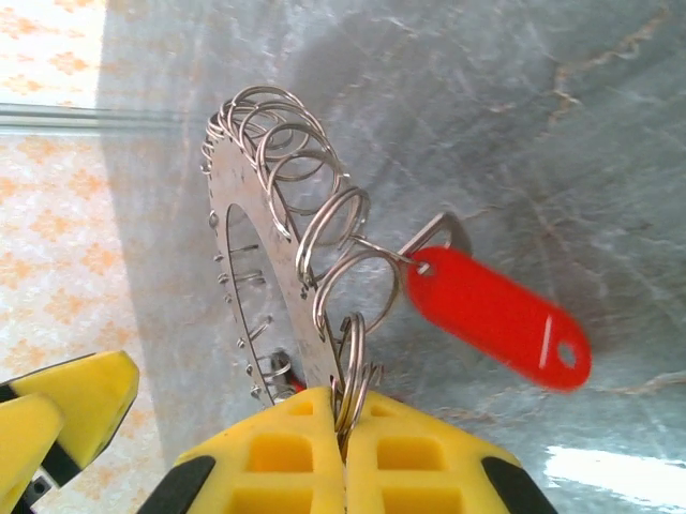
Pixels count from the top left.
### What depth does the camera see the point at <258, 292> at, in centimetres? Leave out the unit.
25.7

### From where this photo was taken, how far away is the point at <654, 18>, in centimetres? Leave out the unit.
8.2

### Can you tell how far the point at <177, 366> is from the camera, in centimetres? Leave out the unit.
48.1

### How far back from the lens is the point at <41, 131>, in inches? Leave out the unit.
28.7

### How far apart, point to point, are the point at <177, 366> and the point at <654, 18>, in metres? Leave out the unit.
0.507

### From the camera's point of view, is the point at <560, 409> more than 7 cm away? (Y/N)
Y

